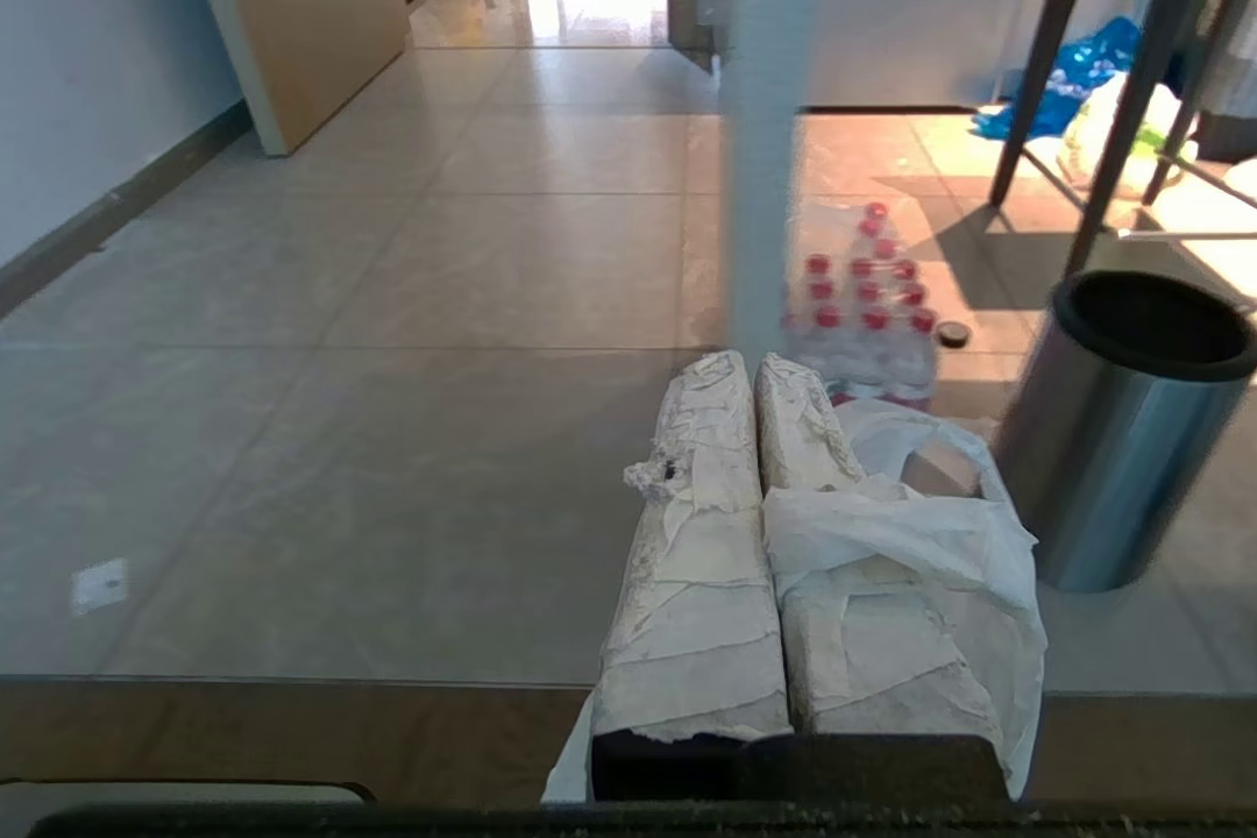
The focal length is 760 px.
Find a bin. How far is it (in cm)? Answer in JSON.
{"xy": [1140, 329], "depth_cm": 85.5}
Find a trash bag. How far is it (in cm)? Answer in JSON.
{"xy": [1093, 56], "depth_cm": 196.1}
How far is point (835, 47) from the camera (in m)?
2.024
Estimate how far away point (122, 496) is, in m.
1.021
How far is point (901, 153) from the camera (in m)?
1.904
